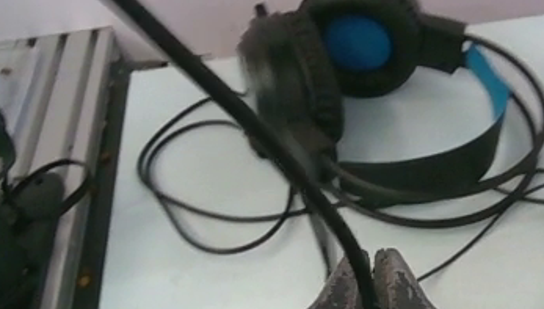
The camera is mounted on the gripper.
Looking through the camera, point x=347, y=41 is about 0.516m away.
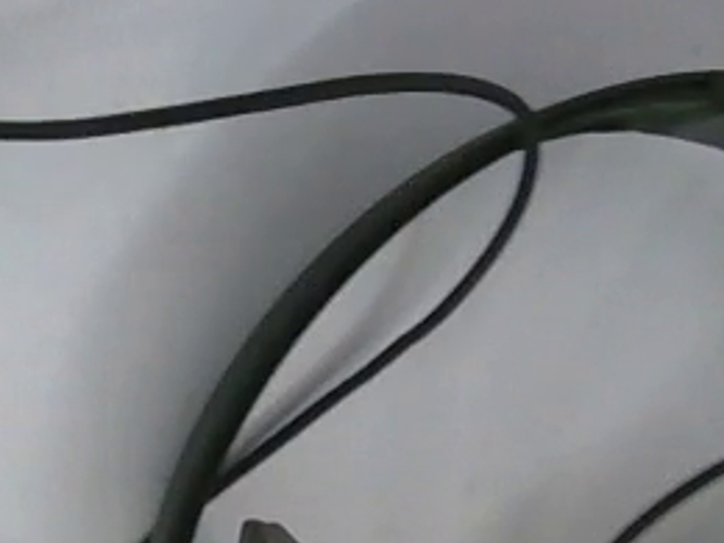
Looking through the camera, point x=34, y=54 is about 0.175m away.
